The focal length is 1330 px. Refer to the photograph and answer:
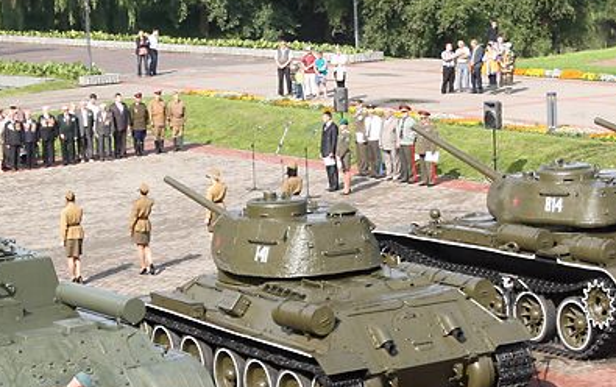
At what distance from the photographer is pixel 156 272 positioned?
2312 cm

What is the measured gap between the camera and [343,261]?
1626 centimetres

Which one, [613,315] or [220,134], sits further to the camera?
[220,134]

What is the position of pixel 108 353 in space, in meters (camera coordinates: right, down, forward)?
(-2.09, 1.67, 13.88)

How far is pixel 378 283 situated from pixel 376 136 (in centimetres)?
1467

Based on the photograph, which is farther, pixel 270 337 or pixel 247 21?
pixel 247 21

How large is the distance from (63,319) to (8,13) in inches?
1811

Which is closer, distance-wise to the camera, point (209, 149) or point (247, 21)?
point (209, 149)

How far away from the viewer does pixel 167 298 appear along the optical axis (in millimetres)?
17260

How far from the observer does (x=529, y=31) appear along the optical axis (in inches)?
2306

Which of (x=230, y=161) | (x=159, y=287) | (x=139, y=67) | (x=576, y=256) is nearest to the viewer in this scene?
(x=576, y=256)

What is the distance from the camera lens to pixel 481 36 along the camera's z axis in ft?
197

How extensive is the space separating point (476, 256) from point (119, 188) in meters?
13.2

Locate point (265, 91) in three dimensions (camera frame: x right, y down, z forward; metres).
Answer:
(-1.33, -3.23, 41.99)

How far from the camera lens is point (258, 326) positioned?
15765mm

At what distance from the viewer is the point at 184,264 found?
77.9 ft

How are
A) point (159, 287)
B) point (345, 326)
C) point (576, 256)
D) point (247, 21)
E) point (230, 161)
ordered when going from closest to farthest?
point (345, 326), point (576, 256), point (159, 287), point (230, 161), point (247, 21)

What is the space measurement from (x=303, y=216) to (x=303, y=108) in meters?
20.7

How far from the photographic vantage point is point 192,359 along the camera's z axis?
14.1 m

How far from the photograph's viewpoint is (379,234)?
2105 centimetres

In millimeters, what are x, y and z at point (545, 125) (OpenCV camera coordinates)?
(5884, -1694, 33397)

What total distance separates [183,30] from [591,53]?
105 ft

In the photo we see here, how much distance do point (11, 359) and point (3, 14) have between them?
1862 inches
